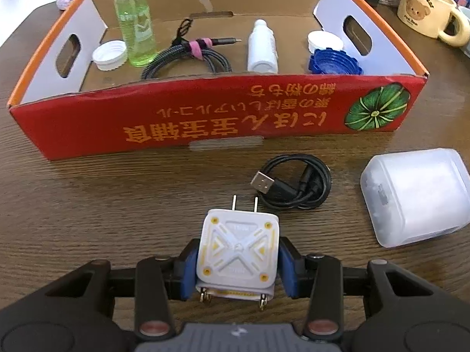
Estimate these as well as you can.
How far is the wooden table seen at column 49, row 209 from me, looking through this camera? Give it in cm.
19
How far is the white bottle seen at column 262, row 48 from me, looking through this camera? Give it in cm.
26
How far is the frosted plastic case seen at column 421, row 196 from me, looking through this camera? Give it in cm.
17
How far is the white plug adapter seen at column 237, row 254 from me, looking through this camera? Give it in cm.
13
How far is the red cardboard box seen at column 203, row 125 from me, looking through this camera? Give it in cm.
21
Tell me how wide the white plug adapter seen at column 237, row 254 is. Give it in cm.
4
